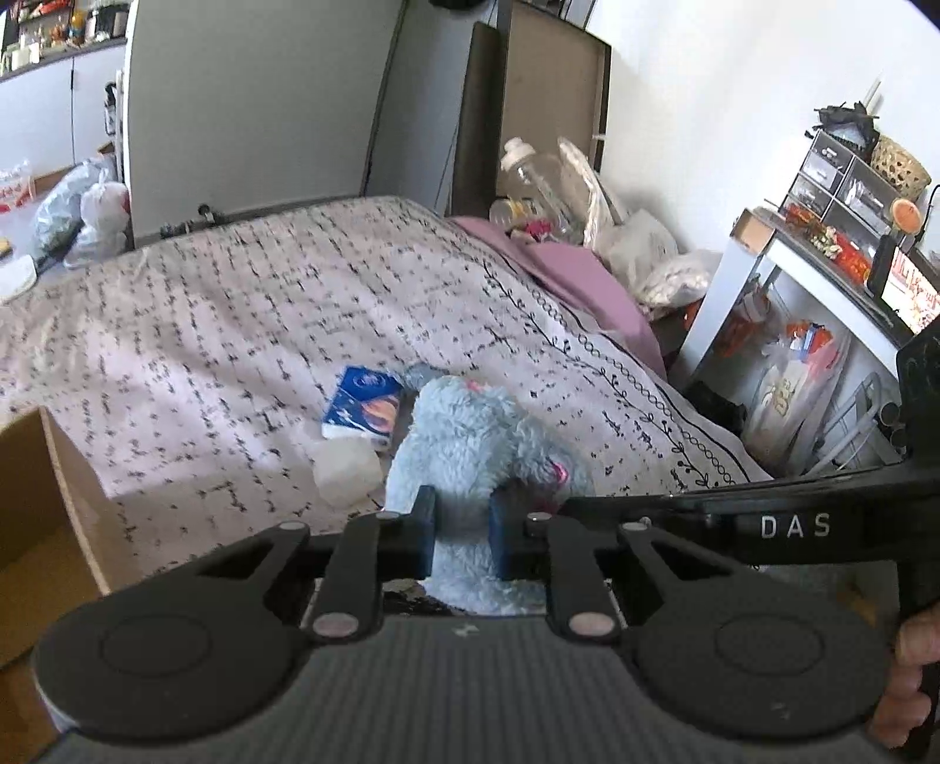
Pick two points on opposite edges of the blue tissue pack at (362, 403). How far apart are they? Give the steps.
True span ≈ 5.1 cm
Edge pixels: (334, 396), (397, 413)
Span in pixels = √((397 − 334)² + (413 − 396)²) = 65 px
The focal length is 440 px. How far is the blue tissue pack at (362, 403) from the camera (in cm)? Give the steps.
Distance from the camera = focal length × true span / span in pixels = 440 × 5.1 / 65 = 34.5 cm
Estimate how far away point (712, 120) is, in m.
0.65
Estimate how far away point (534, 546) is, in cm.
9.9
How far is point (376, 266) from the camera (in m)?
0.50
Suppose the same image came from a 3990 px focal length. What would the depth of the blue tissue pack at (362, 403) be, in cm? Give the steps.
Distance from the camera = focal length × true span / span in pixels = 3990 × 5.1 / 65 = 313.1 cm
